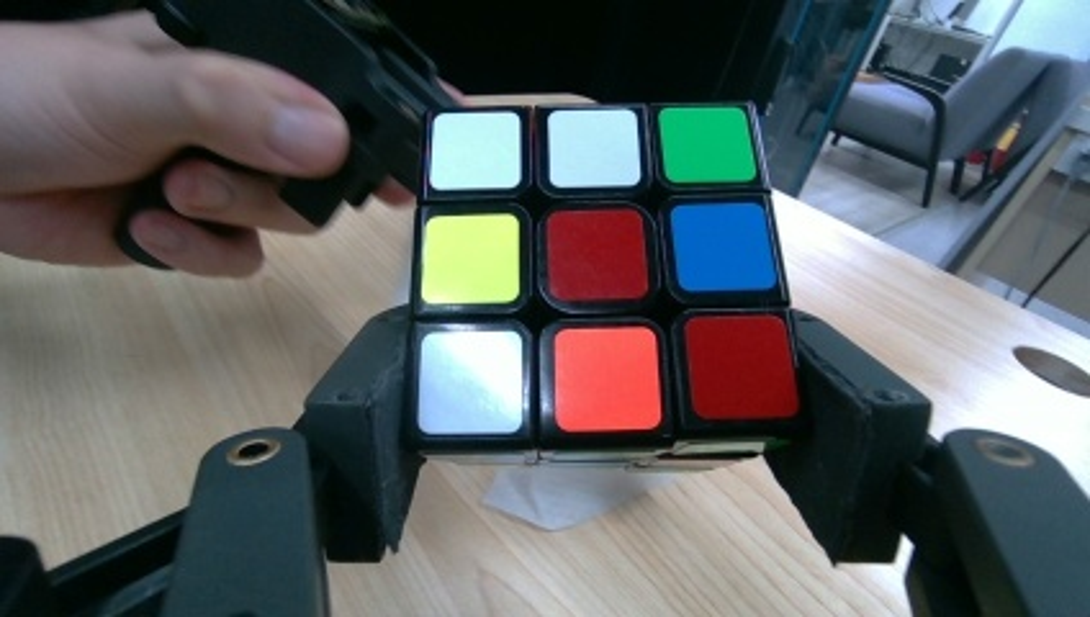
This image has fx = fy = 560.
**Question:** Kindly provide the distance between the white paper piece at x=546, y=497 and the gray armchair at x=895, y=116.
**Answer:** 130in

